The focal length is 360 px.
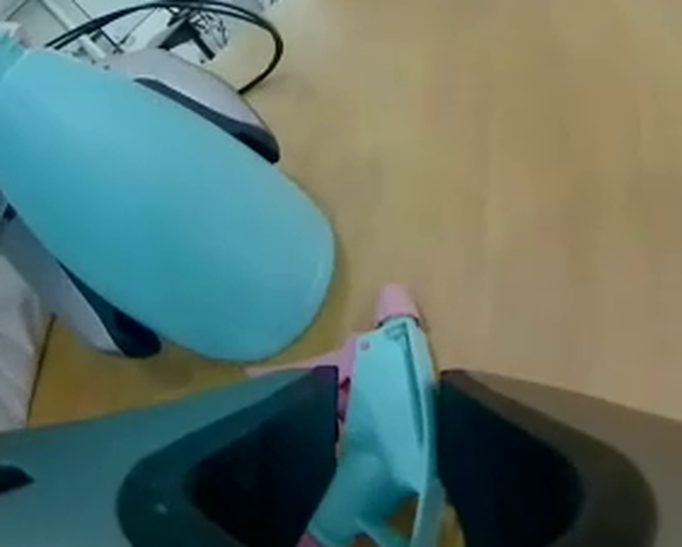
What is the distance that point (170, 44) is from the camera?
2152 mm

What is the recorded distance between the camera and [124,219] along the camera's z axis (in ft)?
0.347

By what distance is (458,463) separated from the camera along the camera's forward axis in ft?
0.313

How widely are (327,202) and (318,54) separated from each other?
0.579 ft

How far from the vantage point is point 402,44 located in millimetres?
231

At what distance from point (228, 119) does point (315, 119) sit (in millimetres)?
102

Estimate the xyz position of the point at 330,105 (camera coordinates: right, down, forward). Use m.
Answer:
(-0.010, -0.118, 0.240)

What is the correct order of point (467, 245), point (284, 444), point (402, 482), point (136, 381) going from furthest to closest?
point (136, 381), point (467, 245), point (402, 482), point (284, 444)

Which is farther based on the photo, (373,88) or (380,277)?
(373,88)

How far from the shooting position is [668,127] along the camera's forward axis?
114mm

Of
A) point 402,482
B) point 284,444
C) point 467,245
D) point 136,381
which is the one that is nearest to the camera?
point 284,444

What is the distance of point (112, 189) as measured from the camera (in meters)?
0.101

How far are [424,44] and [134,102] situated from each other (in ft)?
0.659

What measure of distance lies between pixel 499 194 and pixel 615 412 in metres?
0.107

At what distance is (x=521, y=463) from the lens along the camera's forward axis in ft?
0.228

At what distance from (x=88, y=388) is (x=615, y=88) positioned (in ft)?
1.246

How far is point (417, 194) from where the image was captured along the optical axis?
170 millimetres

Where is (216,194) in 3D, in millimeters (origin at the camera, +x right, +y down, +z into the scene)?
(-42, -25, 119)

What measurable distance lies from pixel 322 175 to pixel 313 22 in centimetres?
23.9

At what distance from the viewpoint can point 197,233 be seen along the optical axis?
0.383 ft

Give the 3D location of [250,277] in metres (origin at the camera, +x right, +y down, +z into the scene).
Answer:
(-0.033, 0.002, 0.133)

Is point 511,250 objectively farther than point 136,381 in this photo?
No

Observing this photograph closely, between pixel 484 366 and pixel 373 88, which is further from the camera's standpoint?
pixel 373 88
